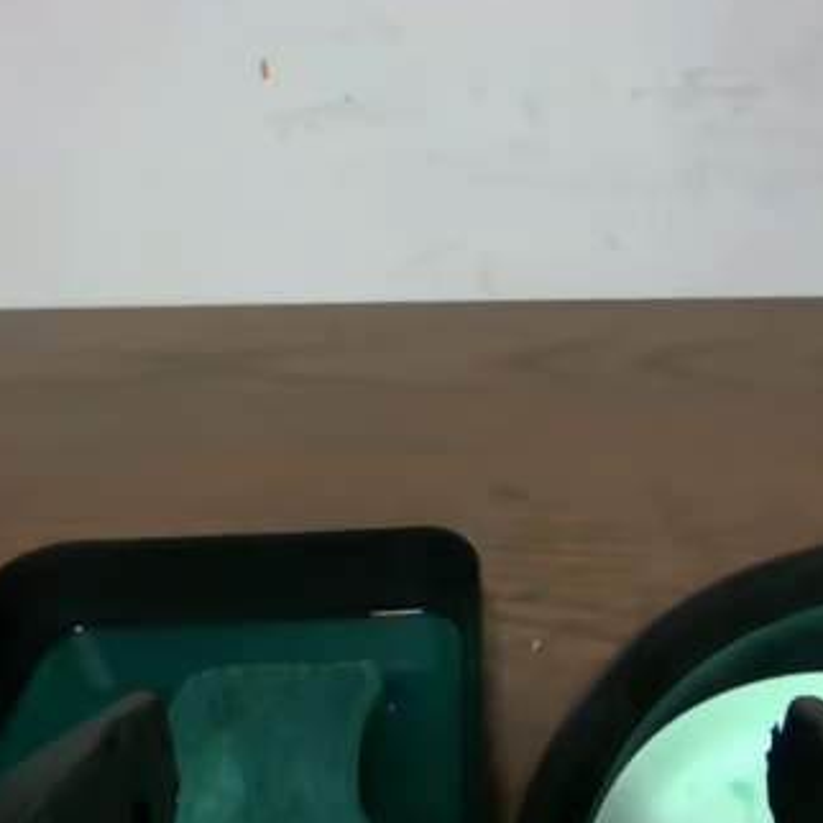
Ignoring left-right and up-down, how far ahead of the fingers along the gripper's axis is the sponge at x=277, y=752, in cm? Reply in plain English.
Along the tool axis, the sponge at x=277, y=752 sits beyond the tool tip by 12 cm.
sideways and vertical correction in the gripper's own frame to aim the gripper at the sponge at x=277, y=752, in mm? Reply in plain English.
Aligning the claw with the sponge at x=277, y=752 in the end effector's frame takes 60 mm to the left and 127 mm down.
